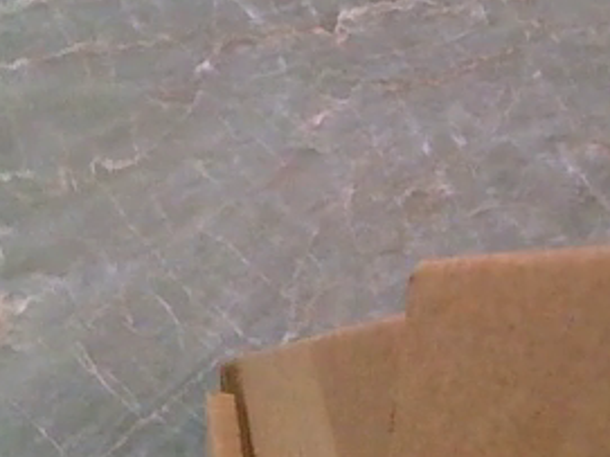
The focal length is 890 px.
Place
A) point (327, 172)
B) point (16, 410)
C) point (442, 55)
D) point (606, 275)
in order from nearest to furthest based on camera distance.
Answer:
point (606, 275) < point (16, 410) < point (327, 172) < point (442, 55)

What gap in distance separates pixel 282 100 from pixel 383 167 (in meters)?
0.04

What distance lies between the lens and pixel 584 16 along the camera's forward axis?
317 mm

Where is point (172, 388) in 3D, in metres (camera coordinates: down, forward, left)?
(0.041, 0.230, 0.033)

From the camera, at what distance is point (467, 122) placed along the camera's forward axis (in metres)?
0.28

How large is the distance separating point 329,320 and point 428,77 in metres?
0.09

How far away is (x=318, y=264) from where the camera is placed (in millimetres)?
253

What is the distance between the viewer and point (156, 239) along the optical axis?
248 millimetres

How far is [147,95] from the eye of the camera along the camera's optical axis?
0.881ft

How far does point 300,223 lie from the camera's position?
10.16 inches

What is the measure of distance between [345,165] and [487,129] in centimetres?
5.2

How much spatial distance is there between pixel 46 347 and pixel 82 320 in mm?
11

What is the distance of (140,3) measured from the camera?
284 mm

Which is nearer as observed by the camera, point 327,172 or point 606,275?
point 606,275

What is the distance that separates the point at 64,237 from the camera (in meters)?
0.24

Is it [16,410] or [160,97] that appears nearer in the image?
[16,410]

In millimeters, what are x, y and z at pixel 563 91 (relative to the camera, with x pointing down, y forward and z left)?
(-47, 299, -90)

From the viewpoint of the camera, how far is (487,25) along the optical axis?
1.005ft

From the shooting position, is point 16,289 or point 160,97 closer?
point 16,289

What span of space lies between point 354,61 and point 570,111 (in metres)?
0.08

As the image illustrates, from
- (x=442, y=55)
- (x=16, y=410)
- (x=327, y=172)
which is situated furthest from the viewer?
(x=442, y=55)

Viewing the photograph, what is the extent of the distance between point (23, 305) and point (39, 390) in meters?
0.02

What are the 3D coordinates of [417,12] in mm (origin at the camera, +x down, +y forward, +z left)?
(-74, 303, -39)
